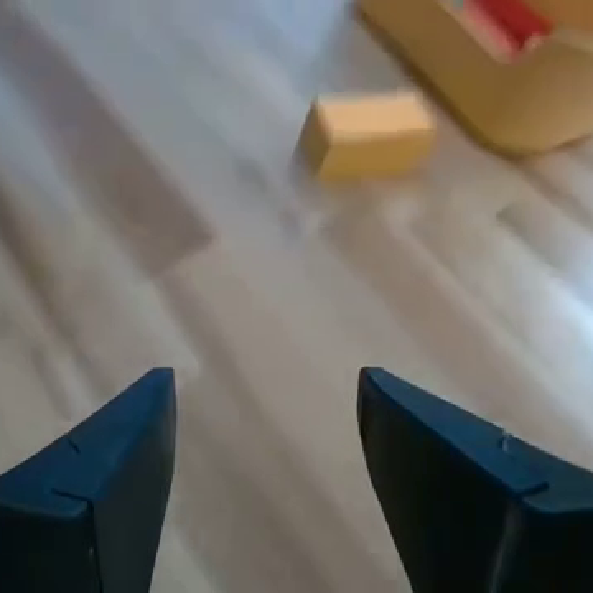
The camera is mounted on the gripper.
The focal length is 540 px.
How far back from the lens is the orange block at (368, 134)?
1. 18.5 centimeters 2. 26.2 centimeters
2. 26.2 centimeters
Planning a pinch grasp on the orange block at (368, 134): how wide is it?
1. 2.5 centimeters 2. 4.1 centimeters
2. 4.1 centimeters
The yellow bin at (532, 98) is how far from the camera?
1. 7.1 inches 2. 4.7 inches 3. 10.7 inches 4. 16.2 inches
3. 10.7 inches
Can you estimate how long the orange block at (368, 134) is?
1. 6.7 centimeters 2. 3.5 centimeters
1. 6.7 centimeters
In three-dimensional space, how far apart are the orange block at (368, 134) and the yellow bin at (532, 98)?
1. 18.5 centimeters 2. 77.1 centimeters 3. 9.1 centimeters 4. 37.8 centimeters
3. 9.1 centimeters
